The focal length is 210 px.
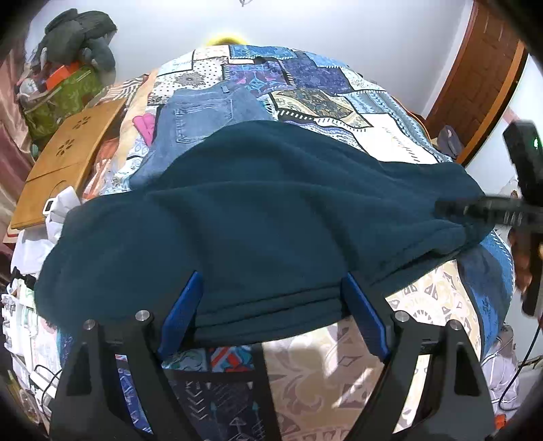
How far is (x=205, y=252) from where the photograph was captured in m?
0.139

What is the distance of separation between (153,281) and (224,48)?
2.699 ft

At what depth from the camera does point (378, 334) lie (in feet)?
0.213

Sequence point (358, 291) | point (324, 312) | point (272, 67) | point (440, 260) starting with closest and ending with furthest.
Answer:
1. point (358, 291)
2. point (324, 312)
3. point (440, 260)
4. point (272, 67)

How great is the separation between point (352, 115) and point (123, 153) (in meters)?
0.543

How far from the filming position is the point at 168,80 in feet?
1.574

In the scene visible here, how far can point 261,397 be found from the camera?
84 mm

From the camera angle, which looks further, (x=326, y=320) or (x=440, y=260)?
(x=440, y=260)

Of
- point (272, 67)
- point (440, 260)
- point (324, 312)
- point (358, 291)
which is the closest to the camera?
point (358, 291)

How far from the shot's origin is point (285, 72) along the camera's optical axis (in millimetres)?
559

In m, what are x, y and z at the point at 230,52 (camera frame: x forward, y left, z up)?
(0.565, 0.151, 0.599)

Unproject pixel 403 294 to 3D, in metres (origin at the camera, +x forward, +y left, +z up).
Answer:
(0.117, -0.091, -0.053)

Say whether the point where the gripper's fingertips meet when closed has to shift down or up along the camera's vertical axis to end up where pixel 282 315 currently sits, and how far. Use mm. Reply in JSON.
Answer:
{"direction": "down", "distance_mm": 21}

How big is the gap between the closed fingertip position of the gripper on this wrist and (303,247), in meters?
0.027

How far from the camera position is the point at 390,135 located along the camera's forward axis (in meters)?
0.387

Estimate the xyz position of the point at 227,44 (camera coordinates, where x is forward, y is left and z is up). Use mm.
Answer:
(1037, 308, 1204)

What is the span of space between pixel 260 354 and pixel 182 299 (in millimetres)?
55

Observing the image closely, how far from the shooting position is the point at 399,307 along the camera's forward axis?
0.363ft

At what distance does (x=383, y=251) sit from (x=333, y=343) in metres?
0.069

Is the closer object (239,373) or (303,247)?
(239,373)

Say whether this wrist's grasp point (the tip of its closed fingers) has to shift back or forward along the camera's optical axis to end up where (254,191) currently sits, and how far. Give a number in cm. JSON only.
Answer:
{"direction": "forward", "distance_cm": 3.6}

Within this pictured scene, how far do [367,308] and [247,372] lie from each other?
0.075 meters

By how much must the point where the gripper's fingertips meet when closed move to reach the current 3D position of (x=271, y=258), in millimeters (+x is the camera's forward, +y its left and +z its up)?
(1, 0, 9)

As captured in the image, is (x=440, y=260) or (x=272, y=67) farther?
(x=272, y=67)

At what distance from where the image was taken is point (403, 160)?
331 mm

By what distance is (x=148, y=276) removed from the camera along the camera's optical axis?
0.128 metres

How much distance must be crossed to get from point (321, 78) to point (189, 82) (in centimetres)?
42.2
